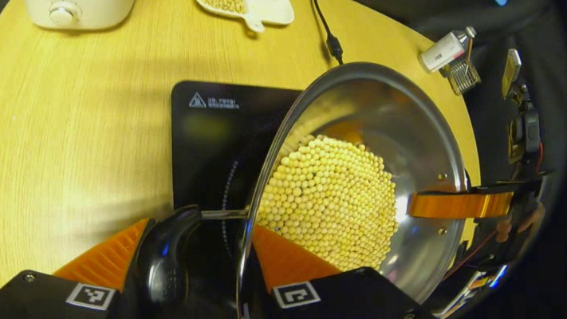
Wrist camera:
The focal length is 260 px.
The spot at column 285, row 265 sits 103 millimetres from the camera.
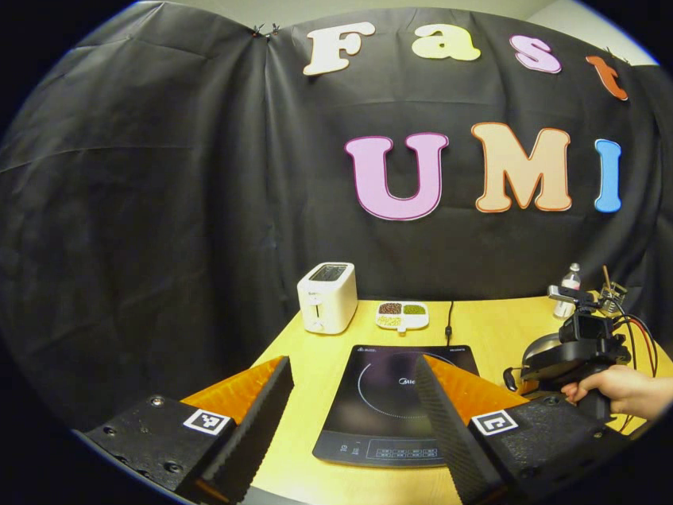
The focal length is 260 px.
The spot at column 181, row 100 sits 472 millimetres from the camera.
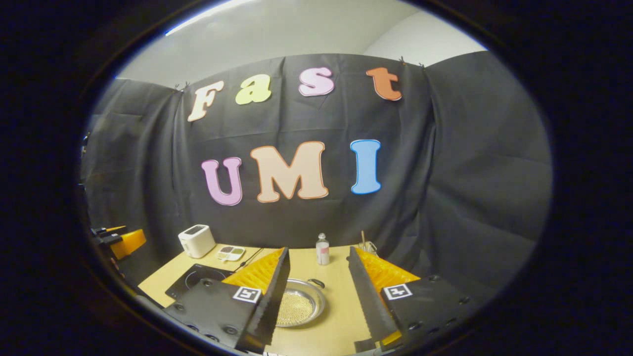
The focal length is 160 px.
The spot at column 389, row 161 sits 886 millimetres from the camera.
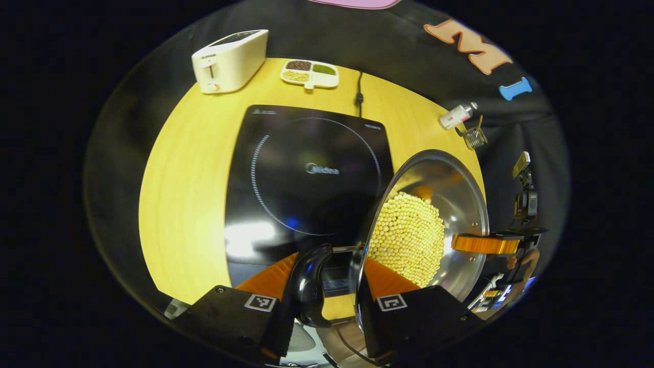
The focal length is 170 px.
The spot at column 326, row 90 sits 351 millimetres from the camera.
